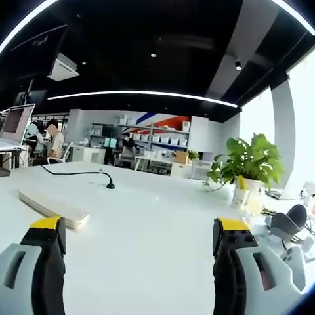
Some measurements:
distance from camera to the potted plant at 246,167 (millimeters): 577
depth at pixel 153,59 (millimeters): 2479
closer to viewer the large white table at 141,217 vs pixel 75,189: large white table at 141,217
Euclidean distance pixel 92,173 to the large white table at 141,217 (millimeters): 488
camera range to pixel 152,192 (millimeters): 622
